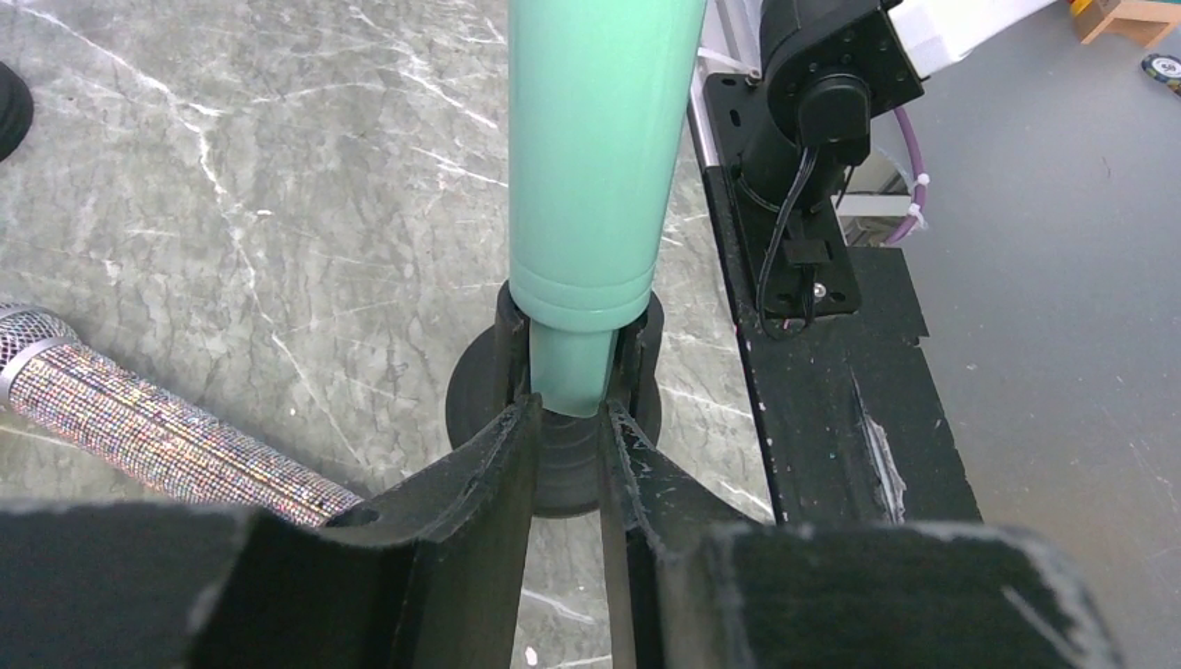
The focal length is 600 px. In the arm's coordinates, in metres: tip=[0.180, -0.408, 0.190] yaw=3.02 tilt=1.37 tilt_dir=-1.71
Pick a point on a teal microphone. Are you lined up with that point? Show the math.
Teal microphone: pixel (600, 52)
Going straight down, the gripper lands at: (541, 532)
Error right in the picture ≈ 0.000 m
Error up in the picture ≈ 0.034 m
Picture right, in the arm's axes = (cos(yaw), sin(yaw)) = (cos(3.02), sin(3.02)) = (-0.993, 0.121)
Picture up, in the arm's axes = (-sin(yaw), cos(yaw)) = (-0.121, -0.993)
Move = error right × picture right + error up × picture up = 0.000 × (-0.993, 0.121) + 0.034 × (-0.121, -0.993) = (-0.004, -0.034) m
Goal = tip + move = (0.180, -0.408) + (-0.004, -0.034) = (0.176, -0.442) m
Distance to move = √((-0.004)² + (-0.034)²) = 0.034 m
Lined up (within 0.02 m)? 0.034 ≥ 0.02, so no
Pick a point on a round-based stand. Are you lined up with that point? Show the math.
Round-based stand: pixel (575, 498)
Going straight down, the gripper lands at: (541, 532)
Error right in the picture ≈ 0.015 m
Error up in the picture ≈ 0.014 m
Picture right, in the arm's axes = (cos(yaw), sin(yaw)) = (cos(3.02), sin(3.02)) = (-0.993, 0.121)
Picture up, in the arm's axes = (-sin(yaw), cos(yaw)) = (-0.121, -0.993)
Move = error right × picture right + error up × picture up = 0.015 × (-0.993, 0.121) + 0.014 × (-0.121, -0.993) = (-0.017, -0.012) m
Goal = tip + move = (0.180, -0.408) + (-0.017, -0.012) = (0.163, -0.420) m
Distance to move = √((-0.017)² + (-0.012)²) = 0.021 m
Lined up (within 0.02 m)? 0.021 ≥ 0.02, so no
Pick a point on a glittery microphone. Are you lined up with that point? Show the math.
Glittery microphone: pixel (67, 389)
Going straight down, the gripper lands at: (541, 532)
Error right in the picture ≈ -0.212 m
Error up in the picture ≈ 0.044 m
Picture right, in the arm's axes = (cos(yaw), sin(yaw)) = (cos(3.02), sin(3.02)) = (-0.993, 0.121)
Picture up, in the arm's axes = (-sin(yaw), cos(yaw)) = (-0.121, -0.993)
Move = error right × picture right + error up × picture up = -0.212 × (-0.993, 0.121) + 0.044 × (-0.121, -0.993) = (0.205, -0.069) m
Goal = tip + move = (0.180, -0.408) + (0.205, -0.069) = (0.385, -0.477) m
Distance to move = √(0.205² + (-0.069)²) = 0.216 m
Lined up (within 0.02 m)? 0.216 ≥ 0.02, so no
